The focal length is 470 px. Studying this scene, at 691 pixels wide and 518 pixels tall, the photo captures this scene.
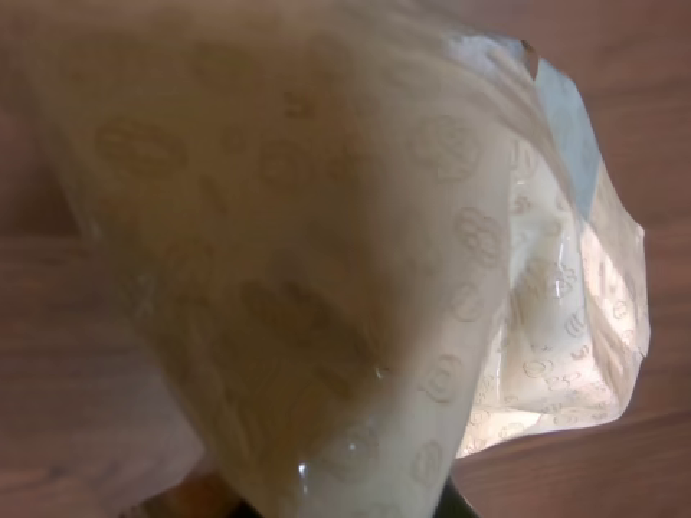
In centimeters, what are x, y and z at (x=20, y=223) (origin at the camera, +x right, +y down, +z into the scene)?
(-19.2, -2.1, 27.5)

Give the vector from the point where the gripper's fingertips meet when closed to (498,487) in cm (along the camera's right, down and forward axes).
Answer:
(13.1, 16.0, 29.8)

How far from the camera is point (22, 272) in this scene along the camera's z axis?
0.28m

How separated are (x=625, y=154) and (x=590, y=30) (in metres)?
0.09

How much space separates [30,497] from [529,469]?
38.4cm

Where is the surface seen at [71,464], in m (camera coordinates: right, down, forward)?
(-0.192, 0.144, 0.324)

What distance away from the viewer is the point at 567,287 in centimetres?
8.4

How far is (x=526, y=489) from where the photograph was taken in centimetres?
40.0

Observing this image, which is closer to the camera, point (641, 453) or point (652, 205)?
point (652, 205)

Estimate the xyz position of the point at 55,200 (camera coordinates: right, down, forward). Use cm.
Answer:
(-17.1, -3.4, 27.4)

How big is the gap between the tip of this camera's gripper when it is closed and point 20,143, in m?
0.27

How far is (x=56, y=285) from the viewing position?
11.36 inches

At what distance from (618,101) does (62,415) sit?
1.414 ft

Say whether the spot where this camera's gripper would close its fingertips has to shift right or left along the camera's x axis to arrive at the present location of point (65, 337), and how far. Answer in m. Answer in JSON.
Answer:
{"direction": "left", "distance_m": 0.179}

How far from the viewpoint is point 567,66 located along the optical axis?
302 millimetres

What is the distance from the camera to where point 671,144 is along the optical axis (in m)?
0.33

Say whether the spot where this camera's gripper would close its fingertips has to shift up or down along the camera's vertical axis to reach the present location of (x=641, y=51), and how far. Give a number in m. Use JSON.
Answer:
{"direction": "up", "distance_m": 0.172}

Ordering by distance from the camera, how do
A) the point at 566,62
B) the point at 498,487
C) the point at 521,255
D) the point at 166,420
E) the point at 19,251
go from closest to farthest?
the point at 521,255 < the point at 19,251 < the point at 566,62 < the point at 166,420 < the point at 498,487

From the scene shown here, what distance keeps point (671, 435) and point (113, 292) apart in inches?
18.60

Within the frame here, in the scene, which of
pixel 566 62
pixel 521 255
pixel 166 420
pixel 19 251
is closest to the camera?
pixel 521 255

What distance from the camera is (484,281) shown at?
0.265ft

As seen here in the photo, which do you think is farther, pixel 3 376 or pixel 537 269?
pixel 3 376

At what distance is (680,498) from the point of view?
0.44 metres

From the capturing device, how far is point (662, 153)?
33.0cm

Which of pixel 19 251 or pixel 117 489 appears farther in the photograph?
pixel 117 489

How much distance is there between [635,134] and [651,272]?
109mm
